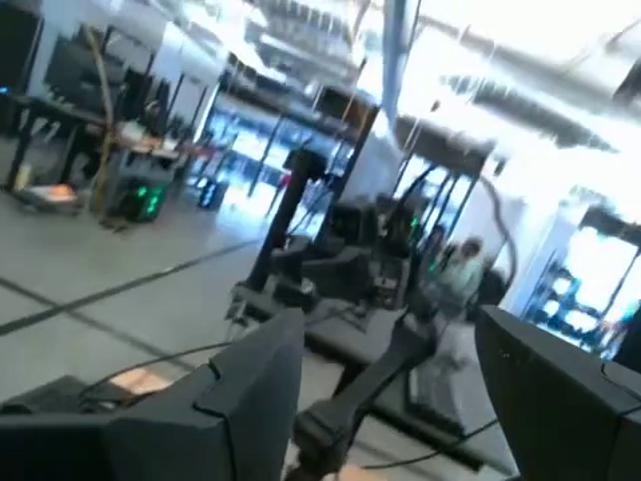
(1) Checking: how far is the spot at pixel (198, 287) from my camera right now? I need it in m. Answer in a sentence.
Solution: The camera is 3.66 metres from the spot at pixel (198, 287).
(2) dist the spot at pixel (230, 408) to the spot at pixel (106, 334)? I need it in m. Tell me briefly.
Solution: Straight line: 2.78 metres.
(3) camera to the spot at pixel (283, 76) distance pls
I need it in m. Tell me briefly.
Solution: 5.18 metres from the camera.
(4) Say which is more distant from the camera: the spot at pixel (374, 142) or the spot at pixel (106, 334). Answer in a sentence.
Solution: The spot at pixel (106, 334) is deeper.
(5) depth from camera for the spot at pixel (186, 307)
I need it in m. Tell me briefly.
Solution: About 3.22 metres.
